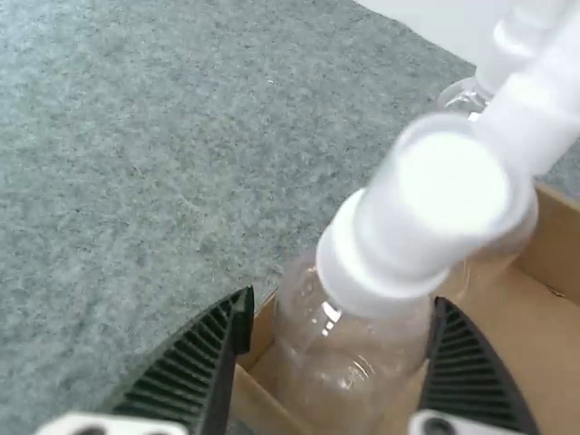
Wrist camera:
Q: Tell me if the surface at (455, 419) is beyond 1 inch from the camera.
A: Yes.
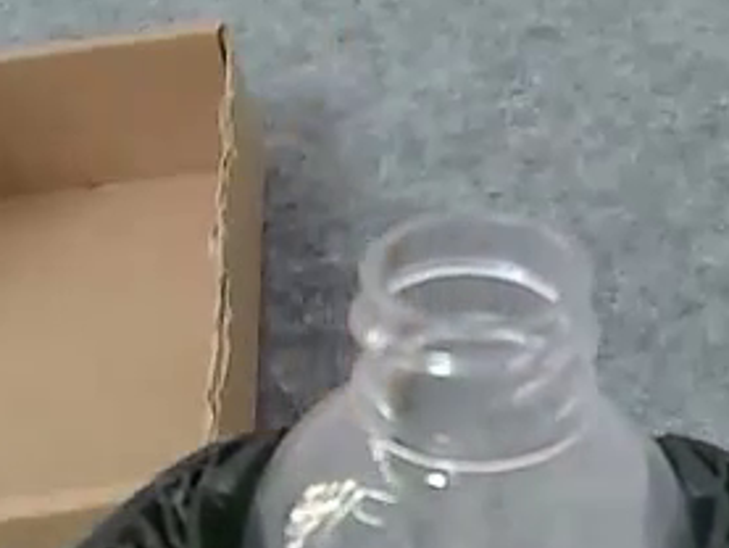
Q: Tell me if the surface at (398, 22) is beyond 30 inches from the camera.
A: No.
